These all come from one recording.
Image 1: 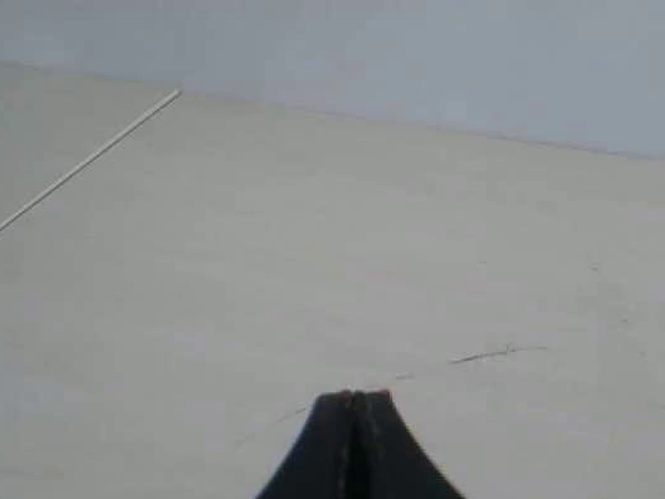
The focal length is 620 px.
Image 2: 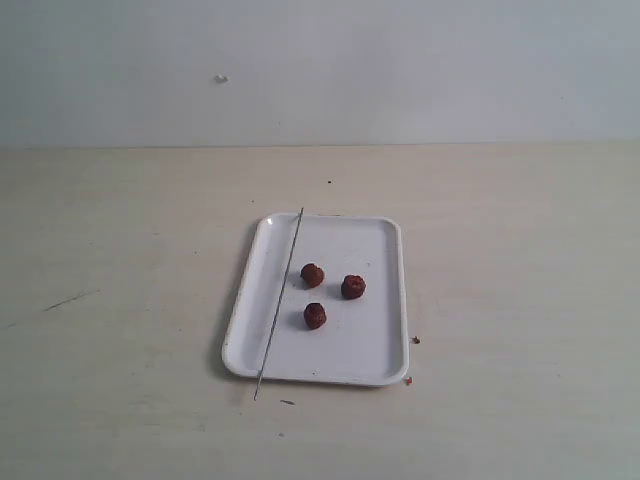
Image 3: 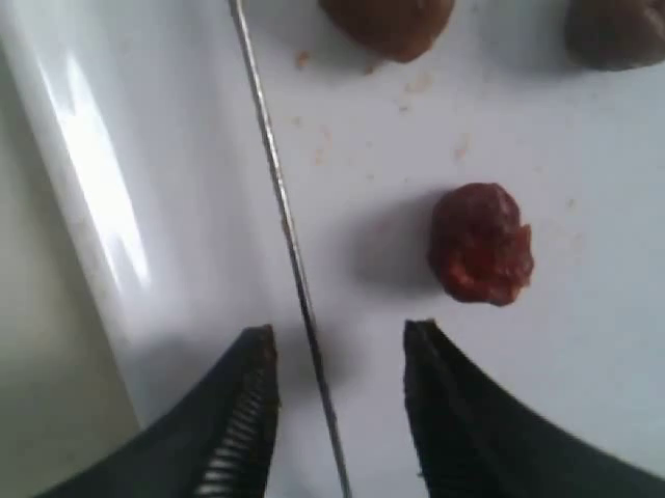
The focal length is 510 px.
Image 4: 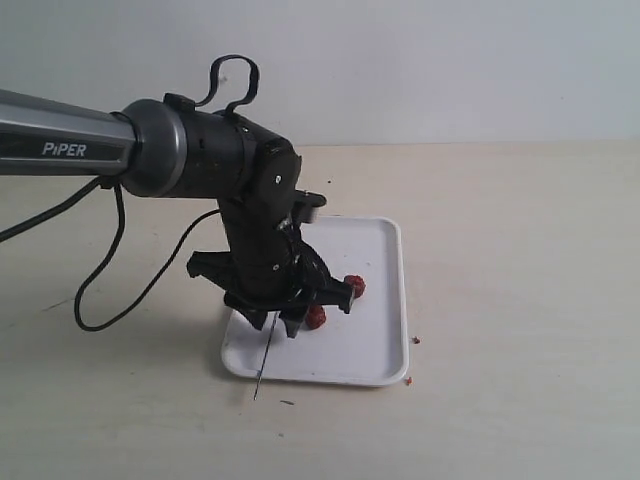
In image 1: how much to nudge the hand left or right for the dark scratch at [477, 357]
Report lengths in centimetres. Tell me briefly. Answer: Maybe 8.1 cm to the right.
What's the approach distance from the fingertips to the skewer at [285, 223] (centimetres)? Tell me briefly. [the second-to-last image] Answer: Approximately 2.1 cm.
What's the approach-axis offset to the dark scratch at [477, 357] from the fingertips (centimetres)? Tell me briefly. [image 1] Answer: About 24.0 cm.
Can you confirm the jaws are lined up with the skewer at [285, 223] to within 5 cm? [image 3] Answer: Yes
